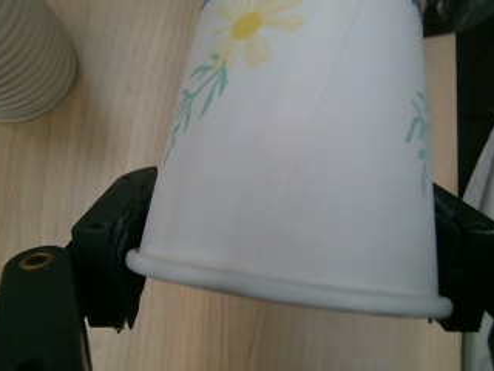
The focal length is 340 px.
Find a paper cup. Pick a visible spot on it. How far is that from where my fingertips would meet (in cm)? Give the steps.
Where the fingertips would meet: at (263, 208), depth: about 11.4 cm
Paper cup: at (294, 155), depth: about 6.3 cm
Forward = object depth - fingertip depth = 6.3 - 11.4 = -5.1 cm
Right of the fingertips: about 0.1 cm
Down from the fingertips: about -1.3 cm
Total distance = sqrt(forward^2 + right^2 + down^2) = sqrt((-5.1)^2 + 0.1^2 + (-1.3)^2) = 5.3 cm
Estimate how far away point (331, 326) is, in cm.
18.6
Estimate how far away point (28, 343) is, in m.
0.050
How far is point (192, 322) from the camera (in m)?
0.180
